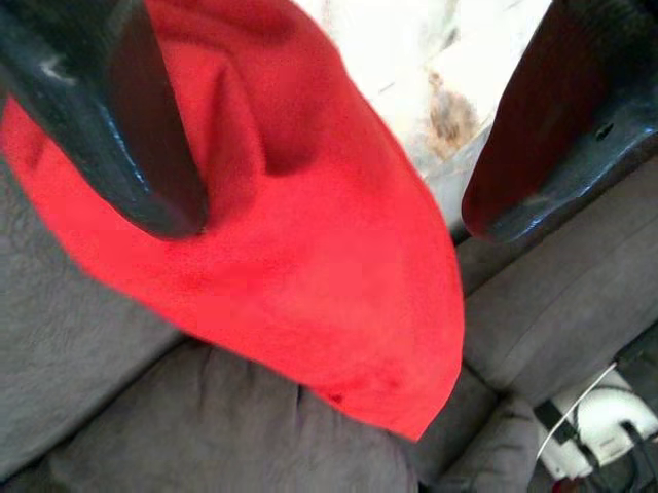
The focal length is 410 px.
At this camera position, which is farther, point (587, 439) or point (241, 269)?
point (587, 439)

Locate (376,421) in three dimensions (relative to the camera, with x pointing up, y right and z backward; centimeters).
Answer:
(-11.9, 3.0, -27.5)

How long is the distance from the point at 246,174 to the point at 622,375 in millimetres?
1319

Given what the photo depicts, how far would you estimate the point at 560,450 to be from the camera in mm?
1006

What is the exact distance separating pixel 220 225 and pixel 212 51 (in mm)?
44

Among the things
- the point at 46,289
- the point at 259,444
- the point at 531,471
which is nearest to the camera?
the point at 46,289

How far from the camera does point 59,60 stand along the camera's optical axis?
5.1 centimetres

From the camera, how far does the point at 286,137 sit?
108 millimetres

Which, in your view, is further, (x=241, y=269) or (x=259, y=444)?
(x=259, y=444)

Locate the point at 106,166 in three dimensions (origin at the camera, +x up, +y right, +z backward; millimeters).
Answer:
(12, -35, -62)

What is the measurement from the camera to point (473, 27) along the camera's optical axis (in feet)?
2.498

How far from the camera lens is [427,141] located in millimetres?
883

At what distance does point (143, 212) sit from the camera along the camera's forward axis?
7.5 cm

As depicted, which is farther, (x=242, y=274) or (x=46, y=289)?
(x=46, y=289)

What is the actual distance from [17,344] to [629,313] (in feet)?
3.549

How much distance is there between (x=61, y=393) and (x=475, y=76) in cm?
87.7

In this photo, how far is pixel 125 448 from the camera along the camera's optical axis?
0.229m

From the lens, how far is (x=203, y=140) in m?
0.096

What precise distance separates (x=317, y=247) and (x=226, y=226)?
0.085ft

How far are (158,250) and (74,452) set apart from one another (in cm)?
20.8

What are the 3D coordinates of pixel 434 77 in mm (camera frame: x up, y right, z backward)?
(329, 200, -789)

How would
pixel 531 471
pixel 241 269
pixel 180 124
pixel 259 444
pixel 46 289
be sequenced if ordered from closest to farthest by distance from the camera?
pixel 180 124
pixel 241 269
pixel 46 289
pixel 259 444
pixel 531 471

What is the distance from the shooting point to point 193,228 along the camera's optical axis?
0.092 metres
